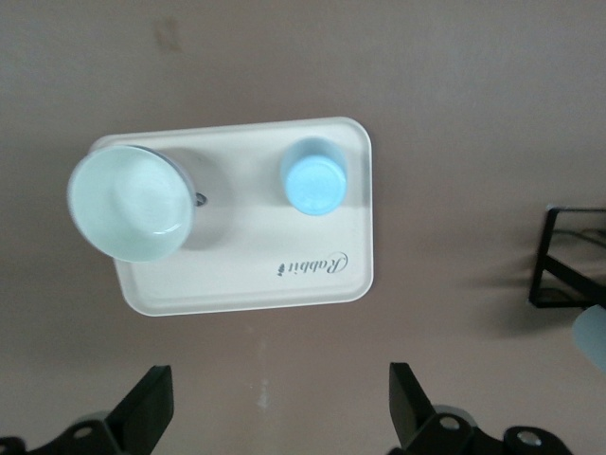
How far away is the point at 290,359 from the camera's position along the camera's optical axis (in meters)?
0.499

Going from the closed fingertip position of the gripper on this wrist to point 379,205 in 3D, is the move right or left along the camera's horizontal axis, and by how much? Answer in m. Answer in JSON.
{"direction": "right", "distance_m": 0.096}

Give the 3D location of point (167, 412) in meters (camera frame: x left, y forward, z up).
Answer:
(0.055, 0.144, -0.072)

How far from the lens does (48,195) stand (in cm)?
41.6

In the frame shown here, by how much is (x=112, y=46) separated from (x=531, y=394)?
0.695 metres

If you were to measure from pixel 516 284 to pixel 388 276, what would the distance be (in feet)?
0.554

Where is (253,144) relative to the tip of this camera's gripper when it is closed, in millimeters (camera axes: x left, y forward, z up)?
(47, 238, 158)

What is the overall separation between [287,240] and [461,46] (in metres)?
0.279

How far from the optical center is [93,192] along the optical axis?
0.375m

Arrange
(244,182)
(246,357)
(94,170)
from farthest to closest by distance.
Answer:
(246,357) → (244,182) → (94,170)

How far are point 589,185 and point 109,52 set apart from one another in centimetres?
55.2

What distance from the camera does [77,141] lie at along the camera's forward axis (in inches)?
15.61

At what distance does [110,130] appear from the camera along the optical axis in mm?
394

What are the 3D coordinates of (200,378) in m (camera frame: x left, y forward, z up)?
(0.146, 0.505, -0.203)

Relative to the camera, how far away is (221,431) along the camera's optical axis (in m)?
0.538

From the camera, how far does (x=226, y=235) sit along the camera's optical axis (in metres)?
0.436

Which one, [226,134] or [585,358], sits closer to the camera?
[226,134]

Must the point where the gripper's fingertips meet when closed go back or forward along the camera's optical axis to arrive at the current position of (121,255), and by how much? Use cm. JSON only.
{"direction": "forward", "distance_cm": 22.2}

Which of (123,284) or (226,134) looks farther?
(123,284)

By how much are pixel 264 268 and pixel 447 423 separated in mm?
360

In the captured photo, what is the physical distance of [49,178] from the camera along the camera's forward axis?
40.9cm

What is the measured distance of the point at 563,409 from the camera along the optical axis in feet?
1.777

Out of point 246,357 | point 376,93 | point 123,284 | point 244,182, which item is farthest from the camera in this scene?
point 246,357

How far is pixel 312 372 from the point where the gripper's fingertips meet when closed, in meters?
0.368

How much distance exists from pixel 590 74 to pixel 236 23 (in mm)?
376

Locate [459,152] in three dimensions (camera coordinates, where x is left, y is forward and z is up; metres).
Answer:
(-0.174, 0.413, 0.090)

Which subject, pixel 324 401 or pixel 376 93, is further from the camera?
pixel 324 401
